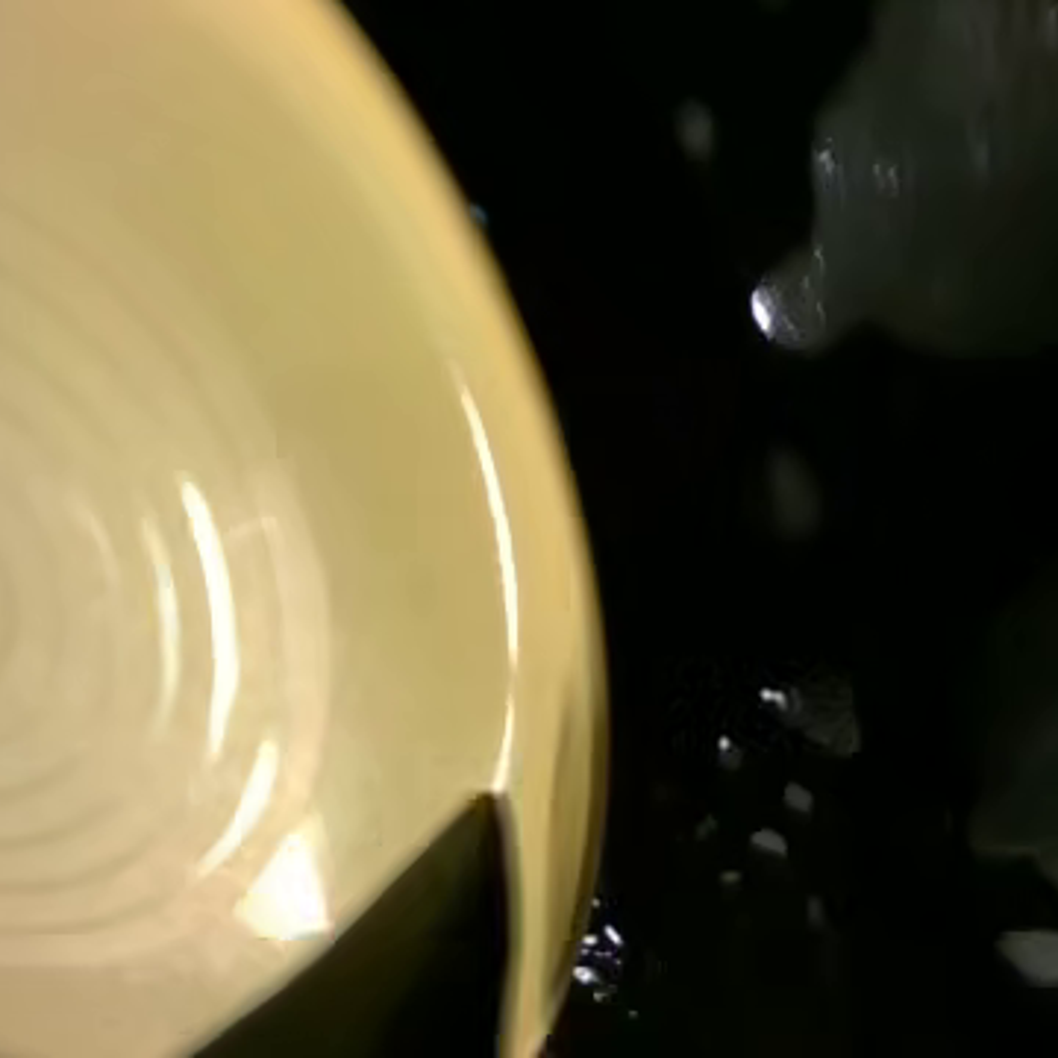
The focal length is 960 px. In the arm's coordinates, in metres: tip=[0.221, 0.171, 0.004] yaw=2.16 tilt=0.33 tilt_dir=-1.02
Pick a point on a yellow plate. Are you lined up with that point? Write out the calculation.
Yellow plate: at (54, 821)
Going straight down, the gripper lands at: (689, 801)
Error right in the picture ~ -0.083 m
Error up in the picture ~ -0.016 m
Picture right, in the arm's axes = (cos(yaw), sin(yaw)) = (cos(2.16), sin(2.16)) = (-0.556, 0.831)
Picture up, in the arm's axes = (-sin(yaw), cos(yaw)) = (-0.831, -0.556)
Move = error right * picture right + error up * picture up = -0.083 * (-0.556, 0.831) + (-0.016) * (-0.831, -0.556) = (0.059, -0.060) m
Target = tip + move = (0.221, 0.171) + (0.059, -0.060) = (0.280, 0.111) m
Distance to move = sqrt(0.059**2 + (-0.060)**2) = 0.084 m
Lined up (within 0.02 m)? 0.084 >= 0.02, so no
